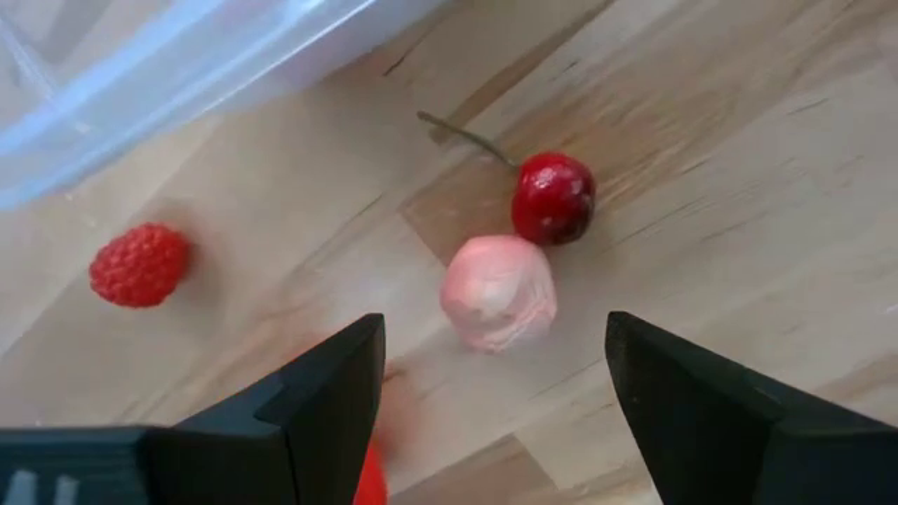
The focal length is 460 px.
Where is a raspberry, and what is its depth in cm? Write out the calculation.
Pixel: (138, 267)
Endpoints: (113, 303), (166, 227)
Size in pixels = sqrt((166 - 113)**2 + (303 - 227)**2) = 93 px
Real size ~ 2.7 cm
Depth = focal length * real size / size in pixels = 460 * 2.7 / 93 = 13.4 cm
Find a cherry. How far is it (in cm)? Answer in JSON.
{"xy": [553, 202], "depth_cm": 10.9}
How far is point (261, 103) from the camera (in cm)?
13.2
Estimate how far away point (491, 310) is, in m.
0.112
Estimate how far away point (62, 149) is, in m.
0.147
